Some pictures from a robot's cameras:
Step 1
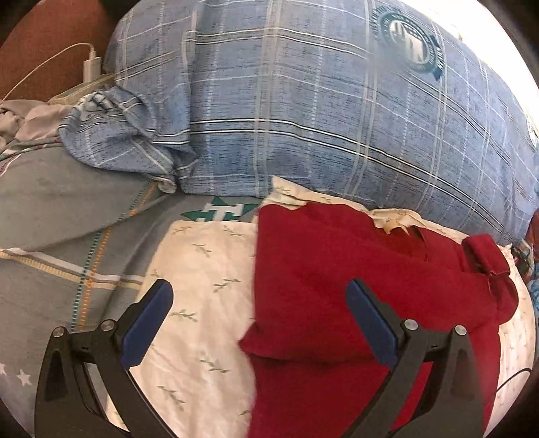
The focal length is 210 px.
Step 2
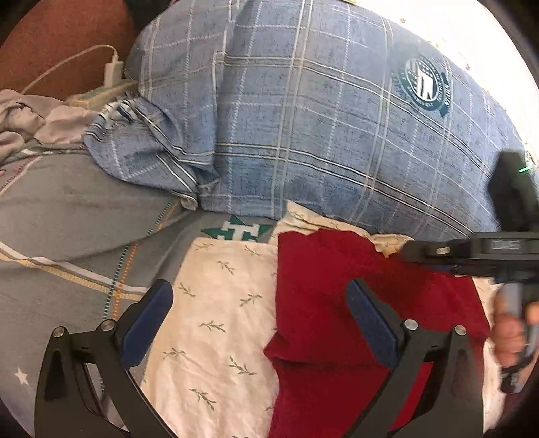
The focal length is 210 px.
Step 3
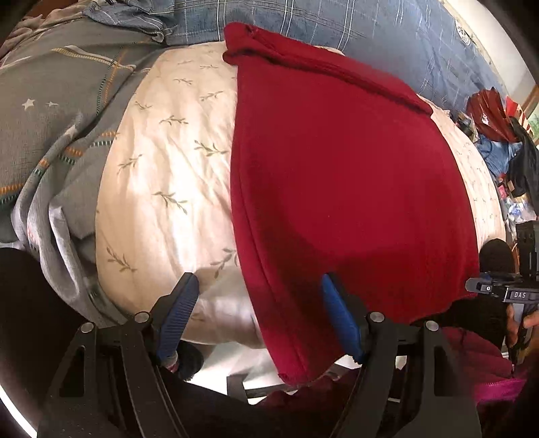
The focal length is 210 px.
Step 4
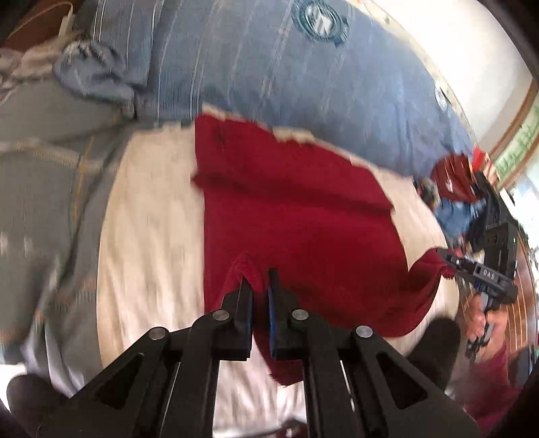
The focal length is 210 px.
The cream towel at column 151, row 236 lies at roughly 19.8 cm from the camera.
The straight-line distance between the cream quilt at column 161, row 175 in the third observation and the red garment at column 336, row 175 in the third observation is 12.3 cm.
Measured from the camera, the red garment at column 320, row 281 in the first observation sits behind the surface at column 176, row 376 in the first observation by 5.1 cm.
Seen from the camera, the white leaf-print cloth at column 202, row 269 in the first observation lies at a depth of 19.2 cm.
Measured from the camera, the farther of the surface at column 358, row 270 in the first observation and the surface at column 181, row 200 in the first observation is the surface at column 181, row 200 in the first observation.
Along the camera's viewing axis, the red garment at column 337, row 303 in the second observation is 18.5 cm out.
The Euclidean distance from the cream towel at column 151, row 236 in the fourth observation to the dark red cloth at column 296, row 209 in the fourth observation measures 18.5 cm.
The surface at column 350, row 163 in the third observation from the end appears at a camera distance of 28.2 cm.
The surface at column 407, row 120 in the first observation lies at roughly 22.7 cm from the camera.
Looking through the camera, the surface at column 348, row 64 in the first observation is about 21.0 cm away.
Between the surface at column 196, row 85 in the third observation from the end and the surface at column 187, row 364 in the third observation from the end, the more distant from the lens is the surface at column 196, row 85 in the third observation from the end.
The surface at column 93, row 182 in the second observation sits 17.9 cm from the camera.
